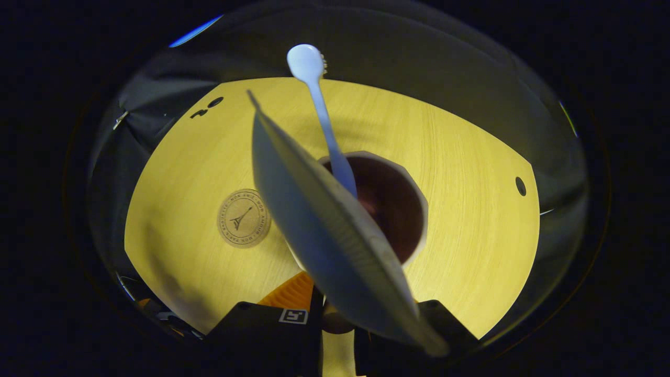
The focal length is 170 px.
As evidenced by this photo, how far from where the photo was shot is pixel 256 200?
22.0cm

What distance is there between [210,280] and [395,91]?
544 millimetres

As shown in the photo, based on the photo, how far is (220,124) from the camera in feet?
0.937

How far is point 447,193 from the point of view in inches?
8.58

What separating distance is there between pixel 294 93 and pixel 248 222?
0.316 meters

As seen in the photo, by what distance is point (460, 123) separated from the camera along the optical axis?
277 millimetres

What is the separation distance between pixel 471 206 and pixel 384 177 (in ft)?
0.746

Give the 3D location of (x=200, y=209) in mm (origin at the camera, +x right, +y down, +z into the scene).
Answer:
(-227, 31, 215)

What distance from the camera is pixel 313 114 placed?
0.918ft

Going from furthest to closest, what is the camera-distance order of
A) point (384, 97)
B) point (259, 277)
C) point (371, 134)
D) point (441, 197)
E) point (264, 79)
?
point (264, 79) > point (384, 97) > point (371, 134) > point (441, 197) > point (259, 277)

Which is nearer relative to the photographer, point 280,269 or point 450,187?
point 280,269

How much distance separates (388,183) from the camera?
3.83 inches

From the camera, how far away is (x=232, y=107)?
306mm

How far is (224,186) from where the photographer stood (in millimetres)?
229

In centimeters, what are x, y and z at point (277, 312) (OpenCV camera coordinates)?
(-3.0, 6.8, 6.1)

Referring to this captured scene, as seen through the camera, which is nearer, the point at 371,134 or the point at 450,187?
the point at 450,187

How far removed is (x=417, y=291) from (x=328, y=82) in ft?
1.607
